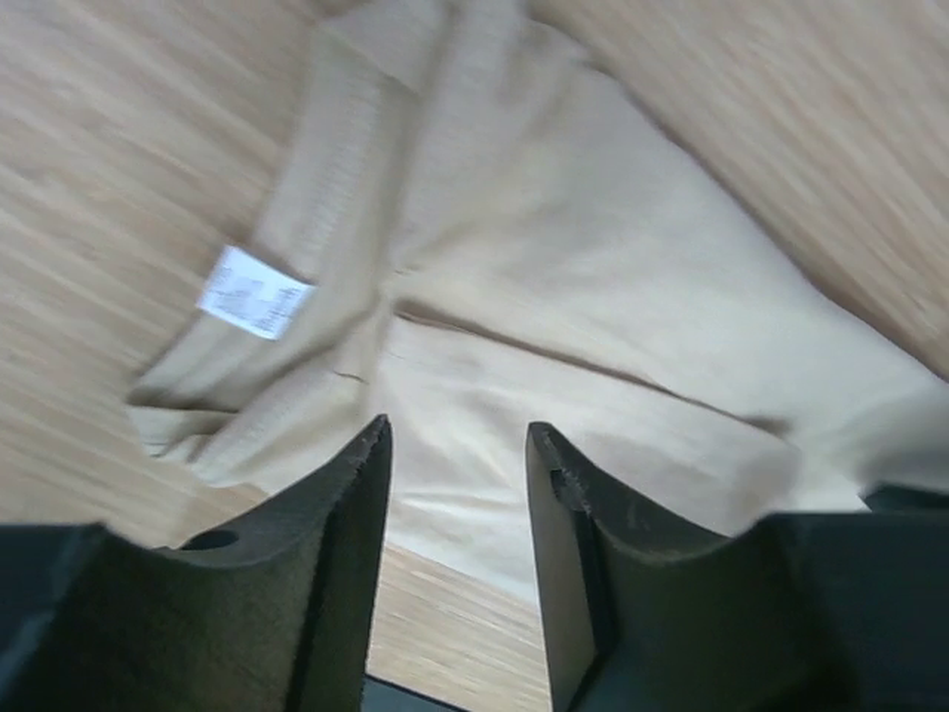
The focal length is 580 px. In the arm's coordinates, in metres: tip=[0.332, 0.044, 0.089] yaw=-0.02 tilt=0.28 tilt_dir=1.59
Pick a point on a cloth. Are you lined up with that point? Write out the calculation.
Cloth: pixel (519, 255)
Where the gripper would land: (466, 293)
Error right in the image ≈ 0.019 m
Error up in the image ≈ 0.014 m
Image right, in the arm's axes = (cos(yaw), sin(yaw)) = (cos(-0.02), sin(-0.02)) = (1.000, -0.020)
Image up, in the arm's axes = (-sin(yaw), cos(yaw)) = (0.020, 1.000)
Move = error right * image right + error up * image up = 0.019 * (1.000, -0.020) + 0.014 * (0.020, 1.000) = (0.019, 0.014) m
New position = tip + move = (0.332, 0.044) + (0.019, 0.014) = (0.351, 0.058) m
Length of the move = sqrt(0.019^2 + 0.014^2) = 0.024 m
Lined up (within 0.02 m)? 0.024 >= 0.02, so no
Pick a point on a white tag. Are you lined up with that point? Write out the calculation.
White tag: pixel (255, 297)
Where the gripper would land: (466, 293)
Error right in the image ≈ -0.076 m
Error up in the image ≈ -0.001 m
Image right, in the arm's axes = (cos(yaw), sin(yaw)) = (cos(-0.02), sin(-0.02)) = (1.000, -0.020)
Image up, in the arm's axes = (-sin(yaw), cos(yaw)) = (0.020, 1.000)
Move = error right * image right + error up * image up = -0.076 * (1.000, -0.020) + (-0.001) * (0.020, 1.000) = (-0.076, 0.001) m
New position = tip + move = (0.332, 0.044) + (-0.076, 0.001) = (0.256, 0.045) m
Length of the move = sqrt((-0.076)^2 + 0.001^2) = 0.076 m
Lined up (within 0.02 m)? 0.076 >= 0.02, so no
